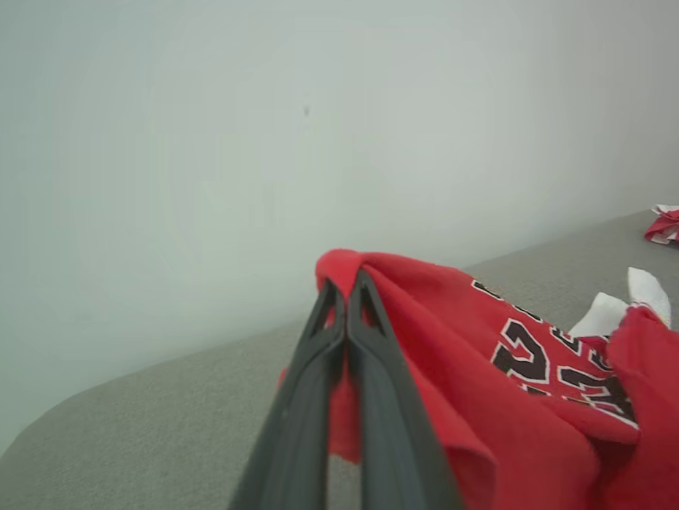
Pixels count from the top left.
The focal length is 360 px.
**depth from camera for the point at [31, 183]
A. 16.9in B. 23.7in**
A

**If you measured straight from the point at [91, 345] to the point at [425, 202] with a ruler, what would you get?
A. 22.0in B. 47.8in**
A

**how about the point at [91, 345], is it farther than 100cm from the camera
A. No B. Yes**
A

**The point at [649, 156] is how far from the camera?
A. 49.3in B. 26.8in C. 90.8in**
B

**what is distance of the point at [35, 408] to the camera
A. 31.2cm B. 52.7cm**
B

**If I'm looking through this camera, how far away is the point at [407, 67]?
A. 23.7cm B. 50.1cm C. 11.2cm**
B

